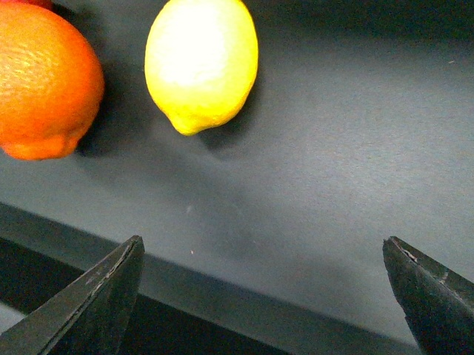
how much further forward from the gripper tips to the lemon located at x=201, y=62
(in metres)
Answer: 0.076 metres.
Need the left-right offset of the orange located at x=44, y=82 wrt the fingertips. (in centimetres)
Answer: Left 11.1 centimetres.
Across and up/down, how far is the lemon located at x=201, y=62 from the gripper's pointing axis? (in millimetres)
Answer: Left 25 millimetres, up 48 millimetres.
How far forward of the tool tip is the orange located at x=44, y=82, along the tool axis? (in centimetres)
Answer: 8.6 centimetres.
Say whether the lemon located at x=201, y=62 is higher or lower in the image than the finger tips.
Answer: Higher.
